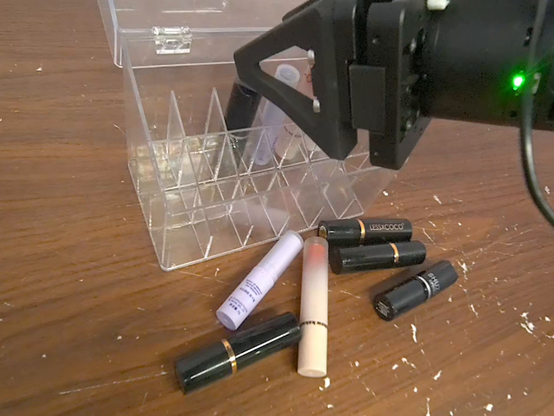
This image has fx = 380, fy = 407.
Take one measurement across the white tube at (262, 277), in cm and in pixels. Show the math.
Physical size ≈ 8.3 cm
Opposite edges: (223, 324), (299, 234)
Size in the image = √((299 - 223)² + (324 - 234)²) = 118 px
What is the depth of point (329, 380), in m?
0.253
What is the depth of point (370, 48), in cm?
14.3
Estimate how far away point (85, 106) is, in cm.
30.5
